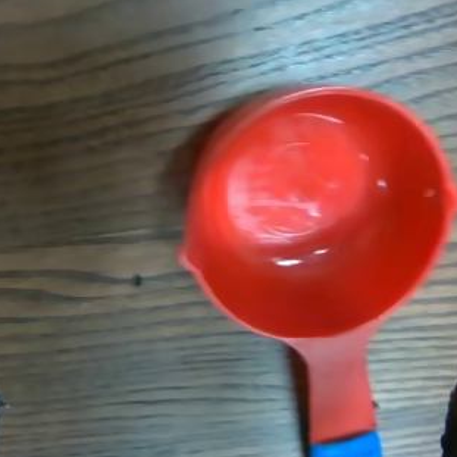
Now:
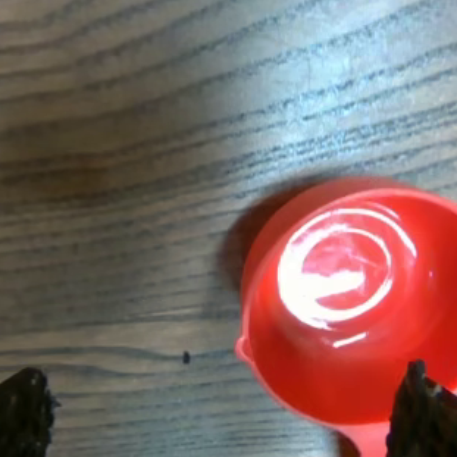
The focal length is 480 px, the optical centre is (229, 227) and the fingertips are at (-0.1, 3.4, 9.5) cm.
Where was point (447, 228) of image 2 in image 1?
[393, 131]
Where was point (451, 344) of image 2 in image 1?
[401, 254]
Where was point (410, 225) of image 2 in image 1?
[357, 130]
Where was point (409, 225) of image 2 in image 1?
[356, 130]
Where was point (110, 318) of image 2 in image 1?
[59, 239]
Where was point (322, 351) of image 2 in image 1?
[274, 270]
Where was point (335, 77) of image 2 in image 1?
out of view
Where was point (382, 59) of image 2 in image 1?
out of view
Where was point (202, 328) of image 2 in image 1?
[153, 250]
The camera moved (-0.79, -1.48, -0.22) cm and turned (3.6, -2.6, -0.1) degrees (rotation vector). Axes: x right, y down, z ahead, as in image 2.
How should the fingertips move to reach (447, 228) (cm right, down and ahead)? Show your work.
Same point in image 1: (393, 131)
Lens distortion: small
Without the rotation = (393, 131) rotated by (-3.6, 2.6, 0.1) degrees = (416, 161)
Disparity in y = 161 - 228 = -67 px
Pixels from centre = 161 - 227 = -66 px
Depth = (focal length * move down - pixels from centre * move ahead) / disparity = (480 * (-1.48) - (-66) * (-0.22)) / (-67) = (-710.4 - 14.52) / (-67) = -724.92 / (-67) = 10.8 cm
Right of the camera = (x - centre x) * depth / focal length = (447 - 229) * 10.8 / 480 = 4.9 cm
Down from the camera = (y - centre y) * depth / focal length = (228 - 227) * 10.8 / 480 = 0.0 cm
Offset = (right, down, depth) - fingertips = (4.9, 0.0, 10.8) - (-0.1, 3.4, 9.5) = (5.0, -3.4, 1.3) cm
Between the fingers? no
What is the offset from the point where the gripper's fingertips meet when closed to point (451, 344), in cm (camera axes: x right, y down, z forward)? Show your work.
Same point in image 1: (401, 254)
Lens distortion: small
Without the rotation = (401, 254) rotated by (-3.6, 2.6, 0.1) degrees = (427, 285)
Disparity in y = 285 - 344 = -59 px
Pixels from centre = 285 - 227 = 58 px
Depth = (focal length * move down - pixels from centre * move ahead) / disparity = (480 * (-1.48) - 58 * (-0.22)) / (-59) = (-710.4 - (-12.76)) / (-59) = -697.64 / (-59) = 11.8 cm
Right of the camera = (x - centre x) * depth / focal length = (451 - 229) * 11.8 / 480 = 5.5 cm
Down from the camera = (y - centre y) * depth / focal length = (344 - 227) * 11.8 / 480 = 2.9 cm
Offset = (right, down, depth) - fingertips = (5.5, 2.9, 11.8) - (-0.1, 3.4, 9.5) = (5.6, -0.5, 2.3) cm
Between the fingers? no
